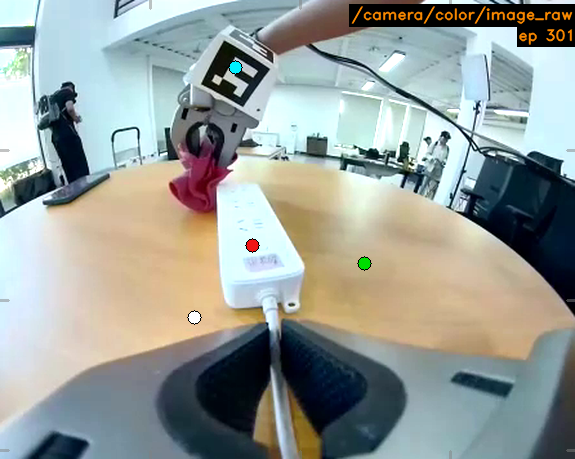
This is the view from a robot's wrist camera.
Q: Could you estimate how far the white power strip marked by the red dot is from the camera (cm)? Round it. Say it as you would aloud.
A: Fifteen centimetres
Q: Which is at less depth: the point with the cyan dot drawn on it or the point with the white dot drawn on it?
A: The point with the white dot drawn on it
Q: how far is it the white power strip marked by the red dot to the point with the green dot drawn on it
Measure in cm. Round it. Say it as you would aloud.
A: Twelve centimetres
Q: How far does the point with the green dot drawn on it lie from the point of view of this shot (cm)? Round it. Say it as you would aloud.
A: Nineteen centimetres
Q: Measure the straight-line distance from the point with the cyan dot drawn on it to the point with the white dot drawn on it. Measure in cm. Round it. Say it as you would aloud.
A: Twenty-two centimetres
